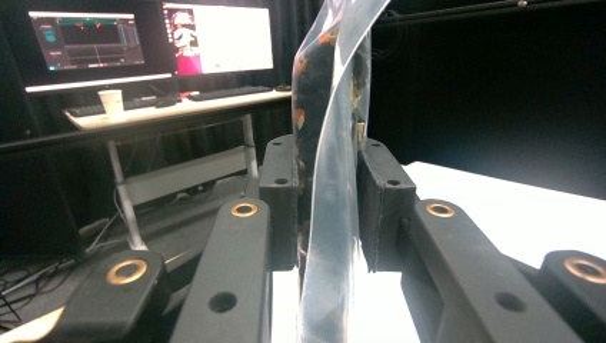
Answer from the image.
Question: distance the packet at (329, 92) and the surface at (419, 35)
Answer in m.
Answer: around 1.43 metres

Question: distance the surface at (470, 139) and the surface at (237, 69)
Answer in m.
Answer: around 1.25 metres

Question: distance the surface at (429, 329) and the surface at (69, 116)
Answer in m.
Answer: around 1.48 metres

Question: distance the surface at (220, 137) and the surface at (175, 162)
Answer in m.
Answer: around 0.37 metres

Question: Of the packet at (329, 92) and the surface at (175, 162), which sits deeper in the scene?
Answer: the surface at (175, 162)

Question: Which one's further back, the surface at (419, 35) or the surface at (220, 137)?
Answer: the surface at (220, 137)

